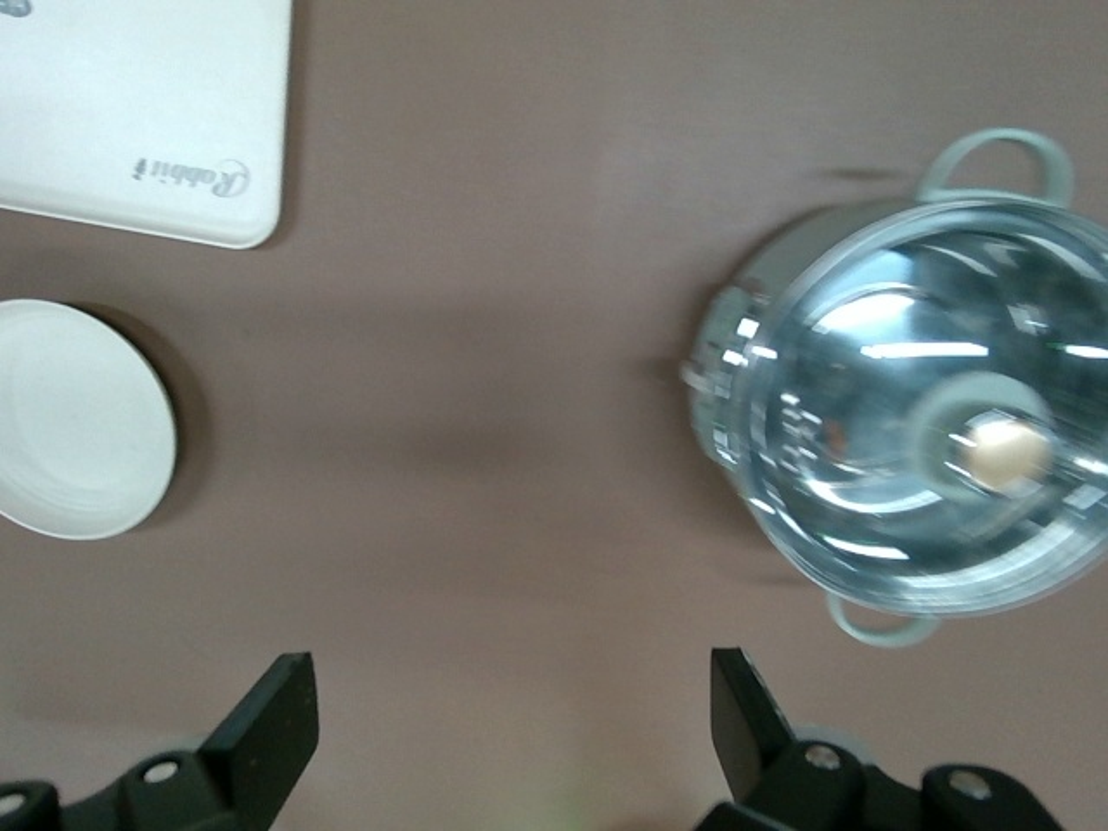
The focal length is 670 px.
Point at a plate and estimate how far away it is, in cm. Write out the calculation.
Pixel: (78, 416)
Edges: (89, 315), (89, 539)
Size in the image = 539 - 315 = 224 px
Real size ≈ 18.7 cm
Distance = focal length × real size / size in the image = 670 × 18.7 / 224 = 55.9 cm
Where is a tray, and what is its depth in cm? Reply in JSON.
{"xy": [139, 123], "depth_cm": 48.1}
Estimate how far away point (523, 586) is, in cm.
56.2
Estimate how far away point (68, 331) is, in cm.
52.9
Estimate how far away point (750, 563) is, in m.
0.540
